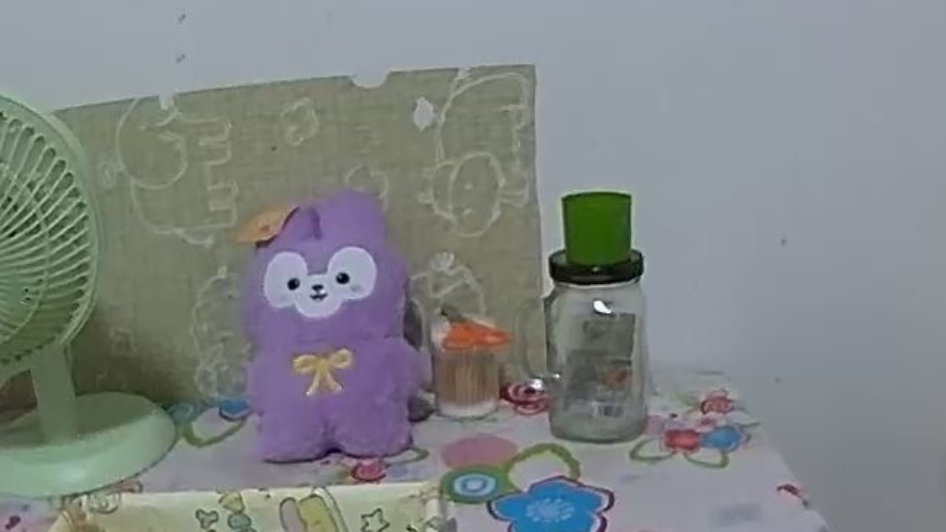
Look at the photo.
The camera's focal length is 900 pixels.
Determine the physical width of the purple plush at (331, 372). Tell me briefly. 5.0 inches or so.
